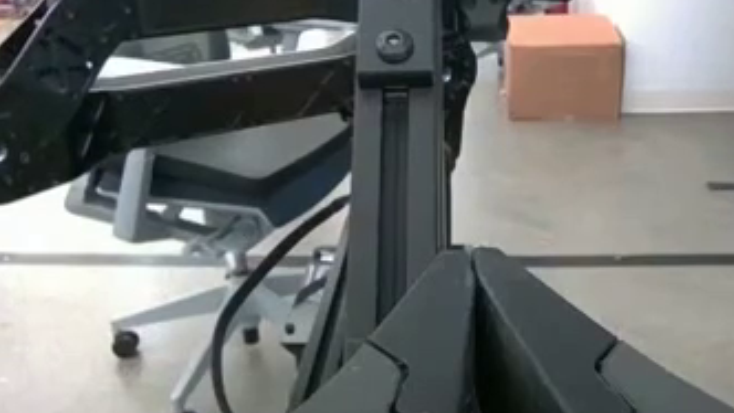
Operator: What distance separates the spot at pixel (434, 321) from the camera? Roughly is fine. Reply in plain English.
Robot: About 3 inches from the camera.
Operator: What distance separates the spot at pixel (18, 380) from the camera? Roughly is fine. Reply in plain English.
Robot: About 63 inches from the camera.
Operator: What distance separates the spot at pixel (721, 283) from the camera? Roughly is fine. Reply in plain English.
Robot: About 71 inches from the camera.
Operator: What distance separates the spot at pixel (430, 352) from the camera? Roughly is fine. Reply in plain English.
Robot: About 3 inches from the camera.
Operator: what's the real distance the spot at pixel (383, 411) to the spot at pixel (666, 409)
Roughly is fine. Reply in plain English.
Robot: They're about 1 inch apart.
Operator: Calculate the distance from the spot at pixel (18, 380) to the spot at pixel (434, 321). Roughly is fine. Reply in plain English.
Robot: About 68 inches apart.
